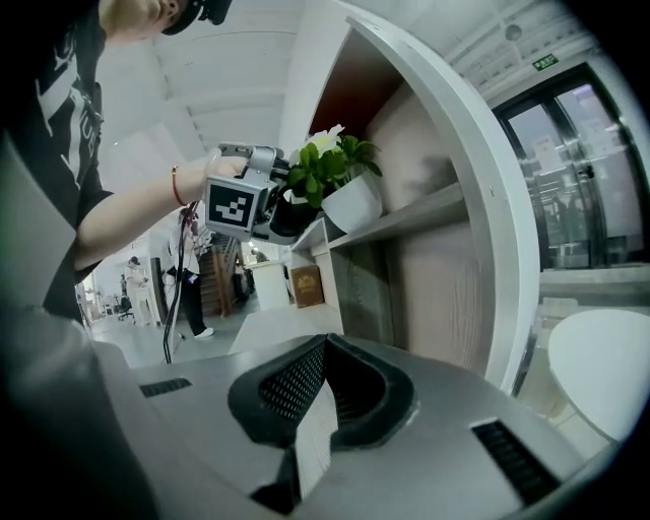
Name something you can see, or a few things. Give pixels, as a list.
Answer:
- white pot (353, 202)

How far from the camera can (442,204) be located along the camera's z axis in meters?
0.089

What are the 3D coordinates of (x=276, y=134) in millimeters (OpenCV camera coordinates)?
(-710, -1821, 1800)

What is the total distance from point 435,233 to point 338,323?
0.460 meters

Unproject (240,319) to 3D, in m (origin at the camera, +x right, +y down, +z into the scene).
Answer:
(-1.304, 0.903, 2.078)

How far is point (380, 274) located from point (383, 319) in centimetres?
10.6

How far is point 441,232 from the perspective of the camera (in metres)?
0.205

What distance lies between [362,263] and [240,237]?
0.239m

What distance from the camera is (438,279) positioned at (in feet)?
0.728

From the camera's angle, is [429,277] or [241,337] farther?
[241,337]

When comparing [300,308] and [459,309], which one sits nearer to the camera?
[459,309]

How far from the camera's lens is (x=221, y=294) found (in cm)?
248.5

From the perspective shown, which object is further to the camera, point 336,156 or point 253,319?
point 253,319

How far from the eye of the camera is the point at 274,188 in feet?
0.515

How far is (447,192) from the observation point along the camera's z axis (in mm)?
83

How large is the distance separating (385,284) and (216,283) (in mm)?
3187

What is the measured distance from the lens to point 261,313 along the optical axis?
0.843m

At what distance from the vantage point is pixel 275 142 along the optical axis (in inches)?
77.07
